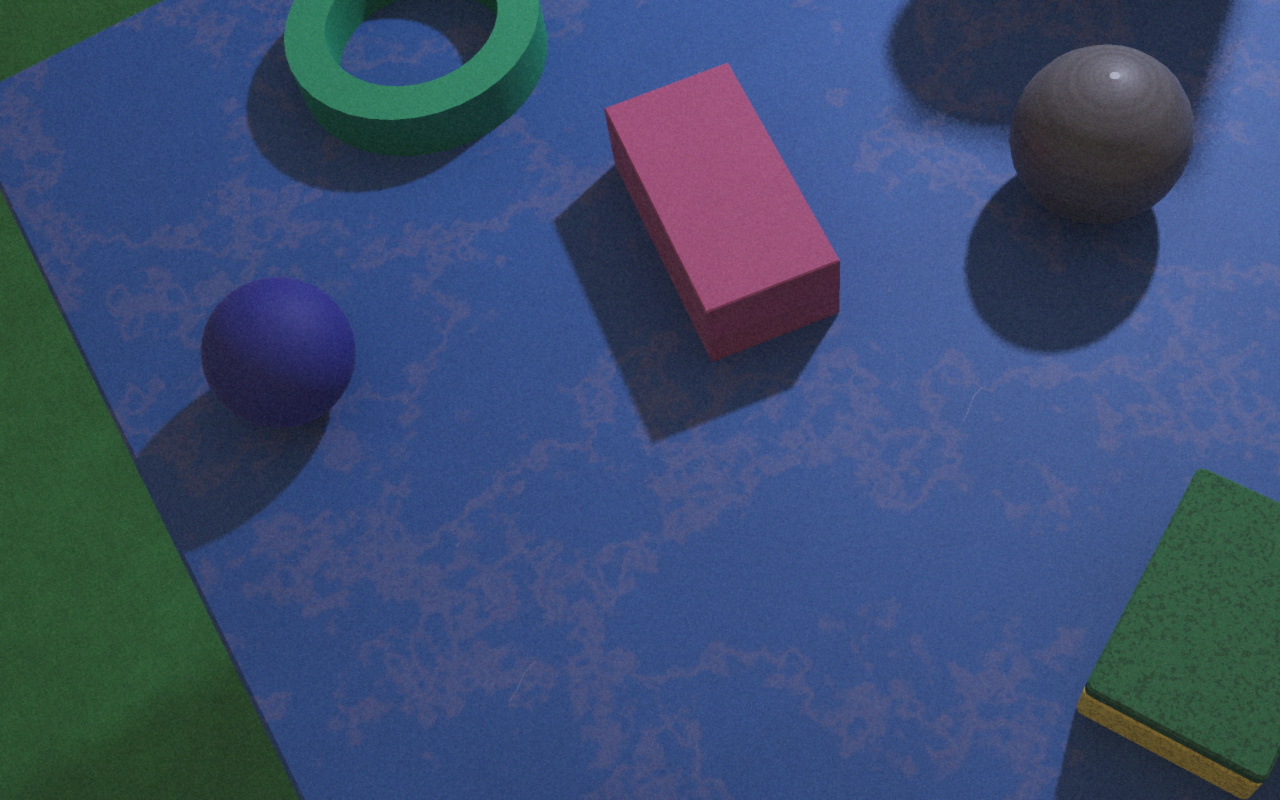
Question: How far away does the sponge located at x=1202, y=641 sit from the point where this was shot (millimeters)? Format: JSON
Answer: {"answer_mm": 480}

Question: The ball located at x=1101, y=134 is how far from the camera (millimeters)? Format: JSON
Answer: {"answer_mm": 540}

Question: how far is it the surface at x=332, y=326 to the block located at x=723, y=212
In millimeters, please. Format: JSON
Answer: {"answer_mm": 152}

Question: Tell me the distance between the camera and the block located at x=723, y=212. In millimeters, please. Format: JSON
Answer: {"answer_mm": 569}

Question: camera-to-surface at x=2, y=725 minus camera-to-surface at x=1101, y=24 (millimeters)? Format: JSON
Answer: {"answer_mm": 688}

